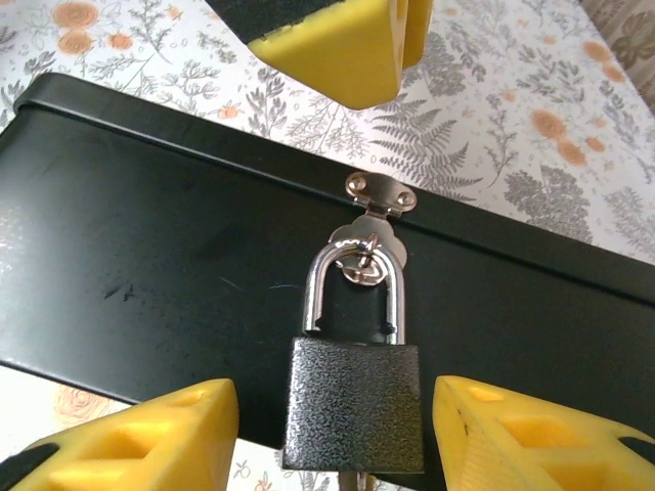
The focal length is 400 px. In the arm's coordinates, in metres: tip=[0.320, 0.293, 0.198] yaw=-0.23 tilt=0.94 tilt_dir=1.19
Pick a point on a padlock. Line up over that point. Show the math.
Padlock: at (352, 405)
Spot straight below the gripper: (335, 397)
Gap right in the image ≈ 0.002 m
Gap up in the image ≈ -0.001 m
Image right, in the arm's axes = (cos(yaw), sin(yaw)) = (cos(-0.23), sin(-0.23)) = (0.974, -0.228)
Image up, in the arm's axes = (-sin(yaw), cos(yaw)) = (0.228, 0.974)
Move = gap right × image right + gap up × image up = 0.002 × (0.974, -0.228) + (-0.001) × (0.228, 0.974) = (0.002, -0.001) m
New position = tip + move = (0.320, 0.293) + (0.002, -0.001) = (0.322, 0.292) m
Distance to move = √(0.002² + (-0.001)²) = 0.002 m
Lined up already (within 0.02 m)? 0.002 < 0.02, so yes
